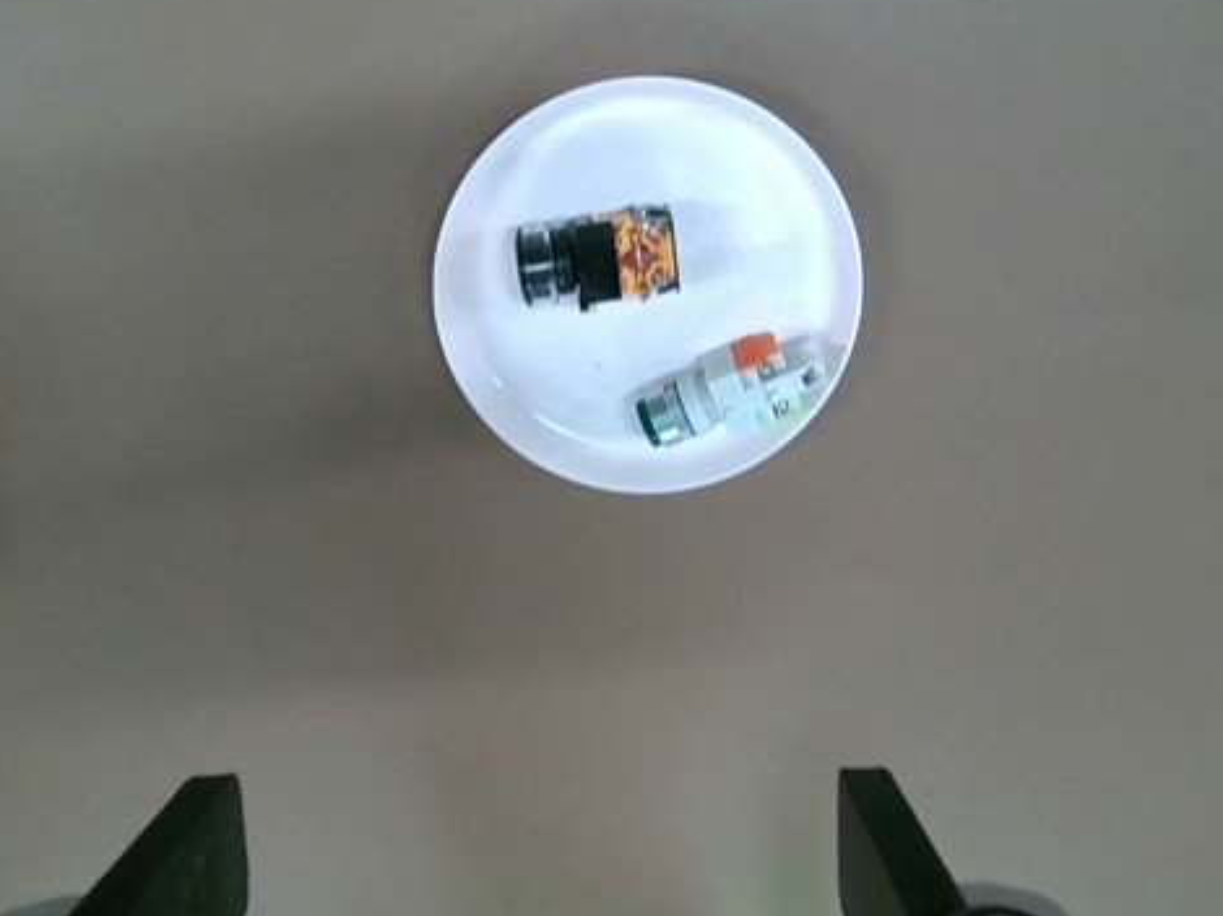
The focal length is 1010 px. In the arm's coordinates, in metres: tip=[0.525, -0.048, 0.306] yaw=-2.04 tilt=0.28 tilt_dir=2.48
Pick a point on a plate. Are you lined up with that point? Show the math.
Plate: at (552, 378)
Going straight down, the gripper lands at: (612, 288)
Gap right in the picture ≈ -0.028 m
Gap up in the picture ≈ -0.042 m
Picture right, in the arm's axes = (cos(yaw), sin(yaw)) = (cos(-2.04), sin(-2.04)) = (-0.452, -0.892)
Picture up, in the arm's axes = (-sin(yaw), cos(yaw)) = (0.892, -0.452)
Move = gap right × picture right + gap up × picture up = -0.028 × (-0.452, -0.892) + (-0.042) × (0.892, -0.452) = (-0.025, 0.044) m
Target = tip + move = (0.525, -0.048) + (-0.025, 0.044) = (0.500, -0.004) m
Distance to move = √((-0.025)² + 0.044²) = 0.051 m
Lined up (within 0.02 m)? 0.051 ≥ 0.02, so no
